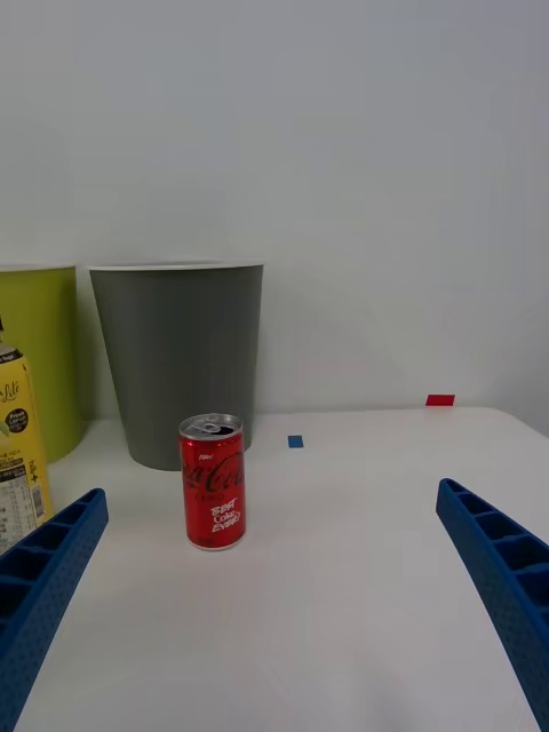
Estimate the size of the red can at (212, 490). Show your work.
Actual span ≈ 11.3 cm
Edges: (210, 414), (214, 549)
Apparent span = √((214 - 210)² + (549 - 414)²) = 135 px
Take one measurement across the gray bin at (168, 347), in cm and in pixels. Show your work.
Actual span ≈ 16.5 cm
Edges: (111, 369), (255, 363)
Apparent span = √((255 - 111)² + (369 - 363)²) = 144 px
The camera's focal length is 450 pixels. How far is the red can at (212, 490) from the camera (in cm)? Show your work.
Distance from the camera = focal length · actual span / apparent span = 450 · 11.3 / 135 = 37.7 cm
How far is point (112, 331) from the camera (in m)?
0.480
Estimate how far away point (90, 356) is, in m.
0.637
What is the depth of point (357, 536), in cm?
39.6
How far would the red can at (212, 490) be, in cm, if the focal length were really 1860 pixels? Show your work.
Distance from the camera = focal length · actual span / apparent span = 1860 · 11.3 / 135 = 155.7 cm
